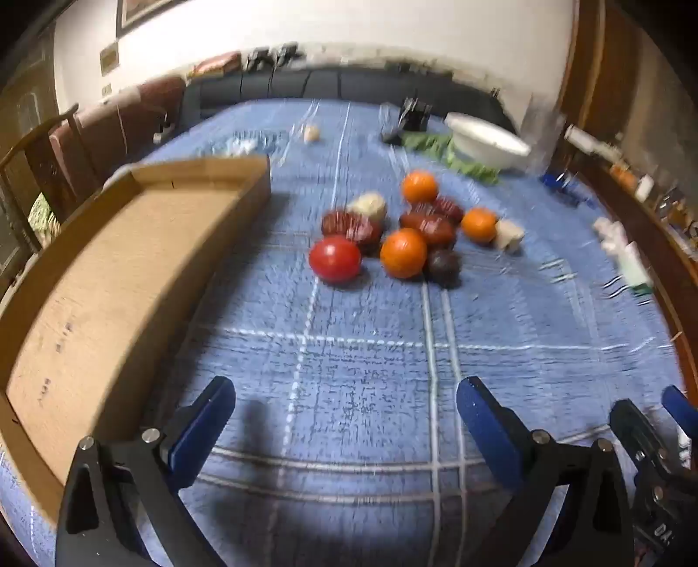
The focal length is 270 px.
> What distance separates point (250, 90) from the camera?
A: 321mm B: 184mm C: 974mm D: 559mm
C
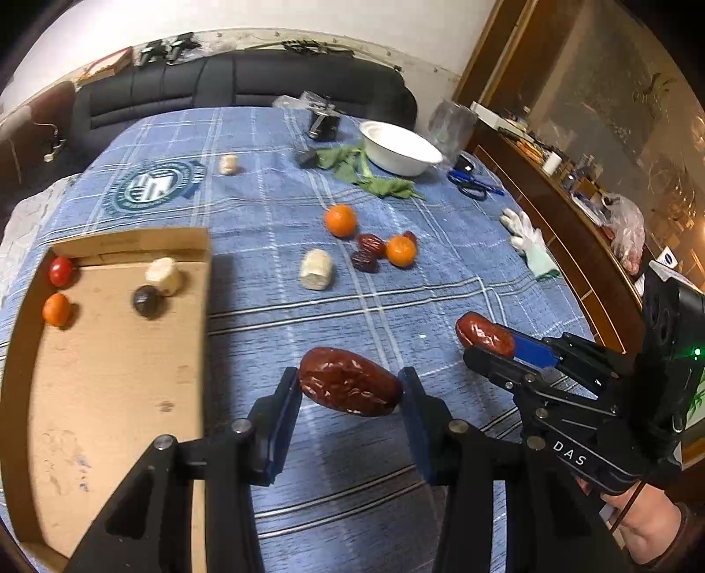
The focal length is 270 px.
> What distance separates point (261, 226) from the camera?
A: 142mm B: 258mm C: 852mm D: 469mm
B
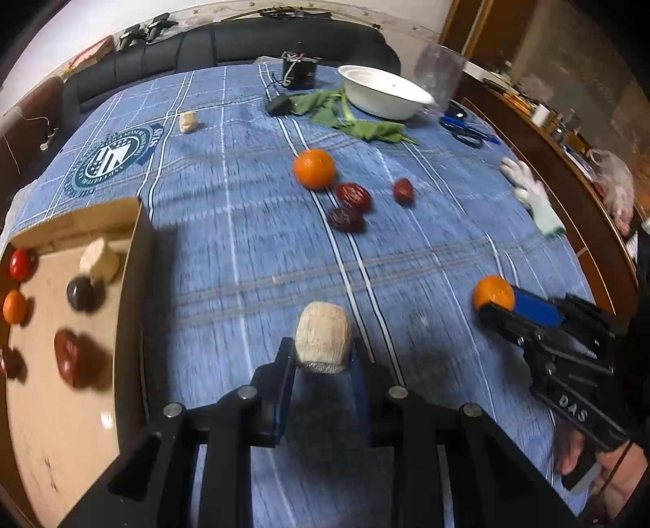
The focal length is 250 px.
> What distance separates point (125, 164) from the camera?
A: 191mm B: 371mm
A
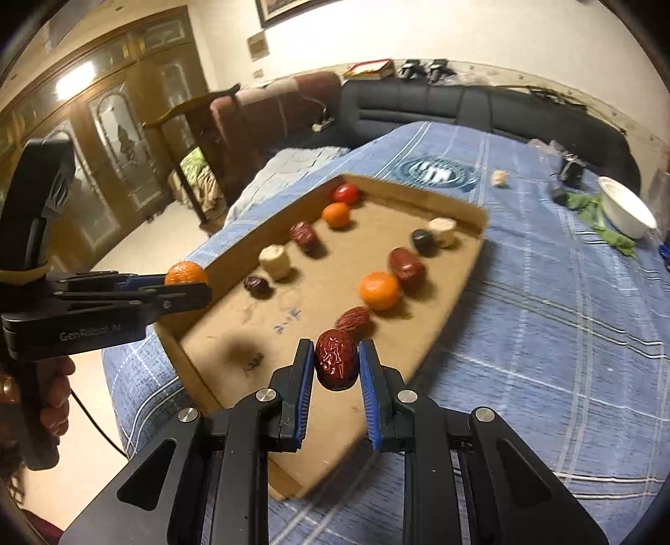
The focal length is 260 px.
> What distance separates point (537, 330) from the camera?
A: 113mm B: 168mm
B
